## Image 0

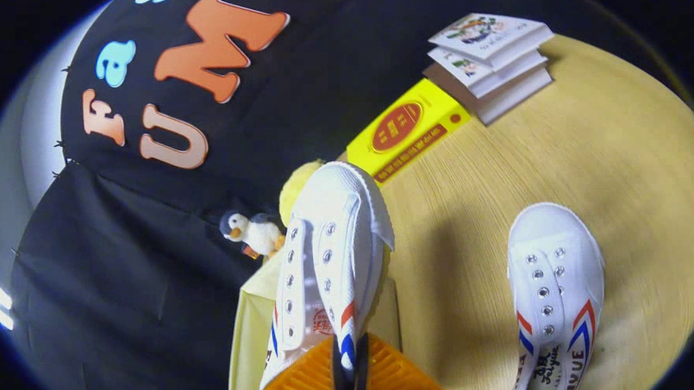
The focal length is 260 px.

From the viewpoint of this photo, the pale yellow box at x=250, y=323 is 322 millimeters away.
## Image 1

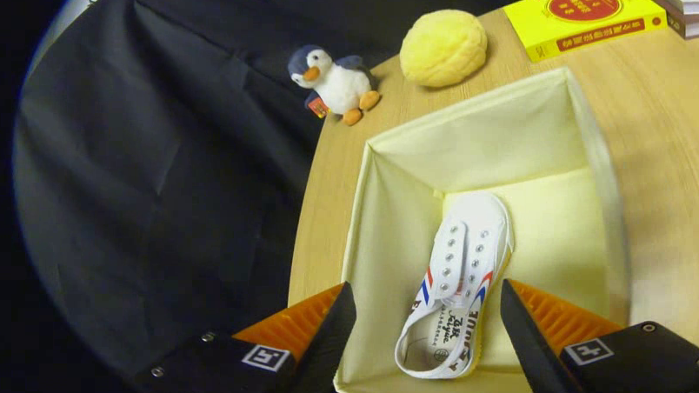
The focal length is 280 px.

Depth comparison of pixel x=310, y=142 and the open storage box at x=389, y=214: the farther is pixel x=310, y=142.
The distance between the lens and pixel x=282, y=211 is 913 millimeters.
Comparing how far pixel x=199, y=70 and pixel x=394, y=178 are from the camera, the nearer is pixel x=394, y=178.
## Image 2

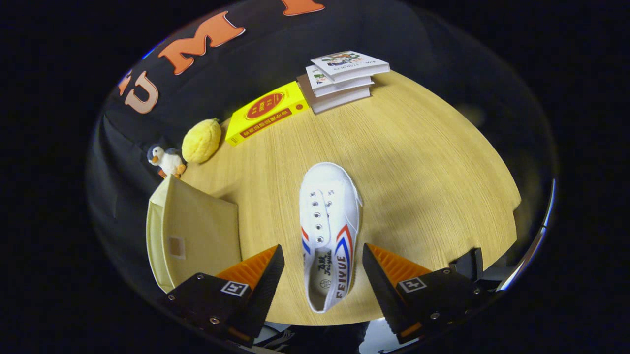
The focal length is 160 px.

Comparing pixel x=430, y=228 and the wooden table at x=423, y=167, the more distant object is the wooden table at x=423, y=167.
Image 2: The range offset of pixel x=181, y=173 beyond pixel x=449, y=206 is 297 millimeters.
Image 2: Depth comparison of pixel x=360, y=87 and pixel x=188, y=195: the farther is pixel x=360, y=87.
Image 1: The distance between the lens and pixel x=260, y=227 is 851 millimeters.
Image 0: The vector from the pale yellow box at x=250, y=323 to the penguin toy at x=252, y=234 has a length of 353 millimeters.
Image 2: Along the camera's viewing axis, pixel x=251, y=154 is 377 millimeters out.
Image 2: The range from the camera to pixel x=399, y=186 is 225 millimeters.
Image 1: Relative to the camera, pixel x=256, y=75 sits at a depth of 838 millimeters.
